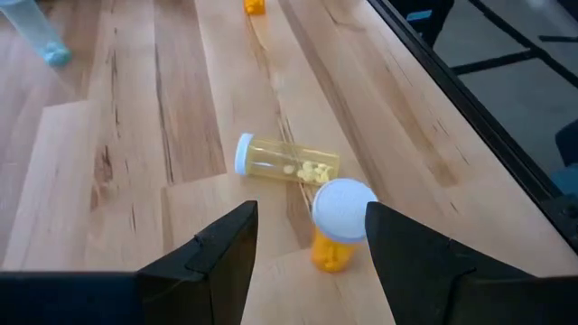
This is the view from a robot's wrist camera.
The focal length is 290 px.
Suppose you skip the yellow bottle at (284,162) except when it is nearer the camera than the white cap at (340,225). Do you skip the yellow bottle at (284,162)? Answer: yes
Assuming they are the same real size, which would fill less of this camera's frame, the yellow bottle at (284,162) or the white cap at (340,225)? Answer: the yellow bottle
